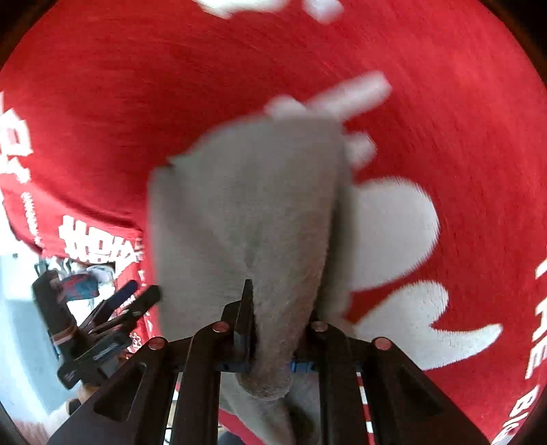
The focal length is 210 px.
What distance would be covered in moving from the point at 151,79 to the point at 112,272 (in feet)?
2.982

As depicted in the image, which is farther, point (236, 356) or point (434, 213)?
point (434, 213)

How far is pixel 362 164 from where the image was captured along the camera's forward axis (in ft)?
0.447

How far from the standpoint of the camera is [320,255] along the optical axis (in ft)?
0.400

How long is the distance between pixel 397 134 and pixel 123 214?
1.631ft

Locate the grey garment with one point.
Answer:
(246, 205)

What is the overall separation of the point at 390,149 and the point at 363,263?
8.5 cm

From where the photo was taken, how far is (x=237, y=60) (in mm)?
151

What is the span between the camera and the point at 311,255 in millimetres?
120

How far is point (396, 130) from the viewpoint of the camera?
0.395 ft

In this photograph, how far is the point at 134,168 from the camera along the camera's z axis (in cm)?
27.0

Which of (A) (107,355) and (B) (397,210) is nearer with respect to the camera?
(B) (397,210)

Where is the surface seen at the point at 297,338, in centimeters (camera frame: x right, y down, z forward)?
(1.3, 4.7, 8.5)

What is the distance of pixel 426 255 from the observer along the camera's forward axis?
0.365 feet

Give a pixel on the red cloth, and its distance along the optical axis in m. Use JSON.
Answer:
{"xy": [136, 85], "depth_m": 0.143}

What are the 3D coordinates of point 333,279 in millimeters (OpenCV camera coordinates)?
(45, 33, 142)

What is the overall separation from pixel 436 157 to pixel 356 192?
69 millimetres

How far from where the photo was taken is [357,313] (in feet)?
0.449
